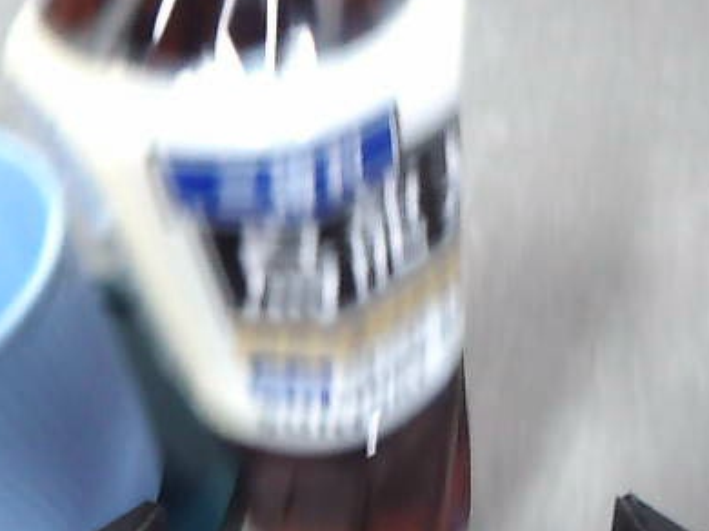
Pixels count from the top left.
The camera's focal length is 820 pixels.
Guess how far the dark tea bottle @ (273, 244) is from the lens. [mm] Depth: 108 millimetres.
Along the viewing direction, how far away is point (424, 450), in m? Its depth is about 0.165 metres.
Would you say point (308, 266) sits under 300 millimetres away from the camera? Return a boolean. True
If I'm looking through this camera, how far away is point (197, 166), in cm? It's roughly 9.9 centimetres from the lens.
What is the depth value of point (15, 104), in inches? 15.0 inches or so.
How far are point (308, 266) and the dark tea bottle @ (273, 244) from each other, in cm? approx 0.6 centimetres
